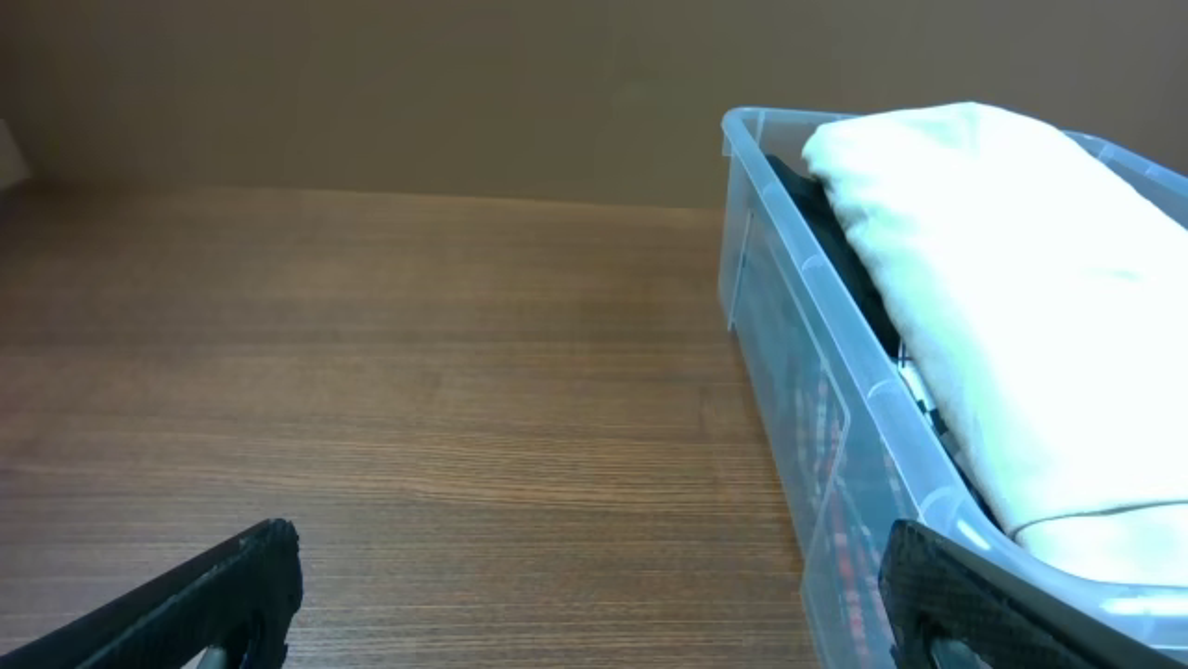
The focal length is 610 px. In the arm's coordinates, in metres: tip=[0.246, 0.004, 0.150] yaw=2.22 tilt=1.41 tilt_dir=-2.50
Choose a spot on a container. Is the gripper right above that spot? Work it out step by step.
Container: pixel (867, 472)
Going straight down, the gripper lands: below the image
Gap right in the image ≈ 0.102 m
Gap up in the image ≈ 0.088 m
Image right, in the arm's axes = (cos(yaw), sin(yaw)) = (cos(2.22), sin(2.22)) = (-0.605, 0.797)
Image up, in the arm's axes = (-sin(yaw), cos(yaw)) = (-0.797, -0.605)
Move = gap right × image right + gap up × image up = 0.102 × (-0.605, 0.797) + 0.088 × (-0.797, -0.605) = (-0.132, 0.028) m
Goal = tip + move = (0.246, 0.004) + (-0.132, 0.028) = (0.114, 0.032) m
Length of the move = √((-0.132)² + 0.028²) = 0.135 m
Lined up (within 0.02 m)? 0.135 ≥ 0.02, so no
